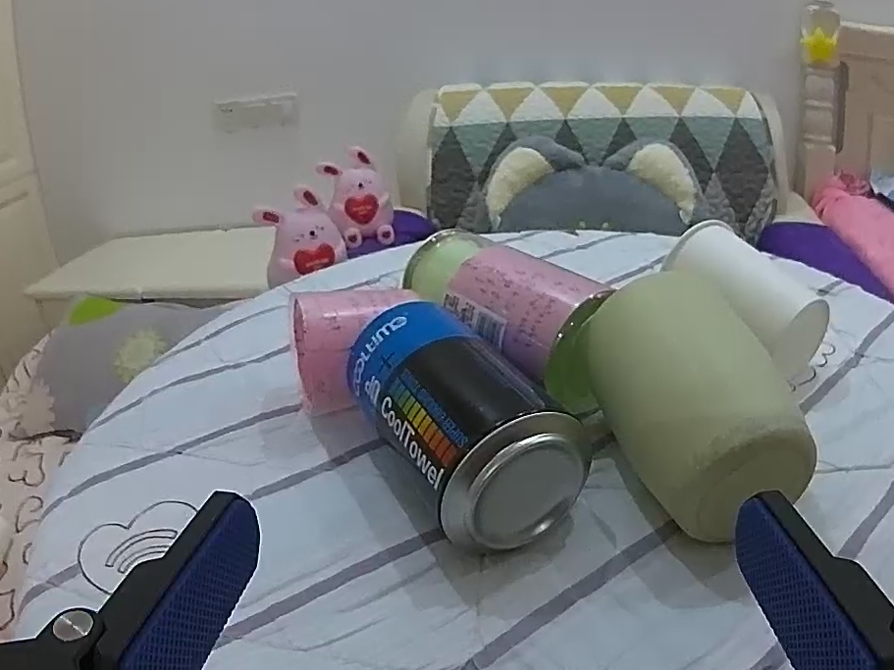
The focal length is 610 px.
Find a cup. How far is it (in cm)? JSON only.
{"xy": [705, 417], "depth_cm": 20.0}
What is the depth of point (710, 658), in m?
0.167
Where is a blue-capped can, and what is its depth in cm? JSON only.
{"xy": [503, 461], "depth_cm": 19.7}
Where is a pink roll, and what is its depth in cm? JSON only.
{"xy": [329, 320], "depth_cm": 28.2}
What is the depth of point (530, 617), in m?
0.190
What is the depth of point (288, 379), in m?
0.340
